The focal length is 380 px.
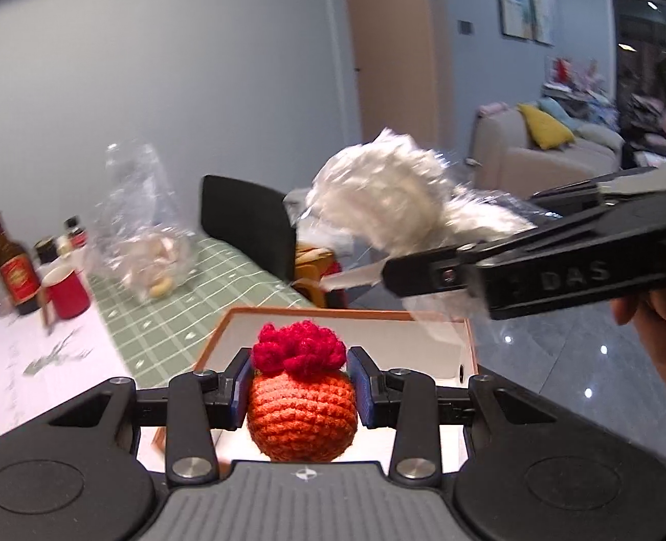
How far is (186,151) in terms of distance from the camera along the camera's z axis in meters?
1.041

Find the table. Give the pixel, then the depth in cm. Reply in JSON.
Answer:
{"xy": [161, 318], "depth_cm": 65.4}

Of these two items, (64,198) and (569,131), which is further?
(569,131)

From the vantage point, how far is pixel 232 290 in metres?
0.708

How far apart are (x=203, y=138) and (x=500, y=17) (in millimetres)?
2575

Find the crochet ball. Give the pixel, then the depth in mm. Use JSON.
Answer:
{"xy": [303, 405], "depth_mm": 114}

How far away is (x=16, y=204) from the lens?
0.725 metres

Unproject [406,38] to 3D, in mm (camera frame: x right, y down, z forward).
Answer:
(506, -1507, 2137)

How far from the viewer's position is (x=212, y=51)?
979mm

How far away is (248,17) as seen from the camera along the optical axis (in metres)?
1.015

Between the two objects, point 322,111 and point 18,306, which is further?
point 322,111

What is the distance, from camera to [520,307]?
0.099m

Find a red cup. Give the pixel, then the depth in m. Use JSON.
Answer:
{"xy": [69, 294], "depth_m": 0.650}

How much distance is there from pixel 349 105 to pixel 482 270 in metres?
1.502

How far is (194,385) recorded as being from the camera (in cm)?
9.6

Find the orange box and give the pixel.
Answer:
(466, 342)

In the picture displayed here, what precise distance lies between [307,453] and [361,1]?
287.9 cm

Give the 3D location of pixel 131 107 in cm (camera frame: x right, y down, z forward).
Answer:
(-54.5, -45.1, 87.4)

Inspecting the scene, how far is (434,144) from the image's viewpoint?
7.853 ft

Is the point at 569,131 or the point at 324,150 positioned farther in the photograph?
the point at 569,131

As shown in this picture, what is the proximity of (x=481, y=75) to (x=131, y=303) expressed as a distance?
2.583 meters
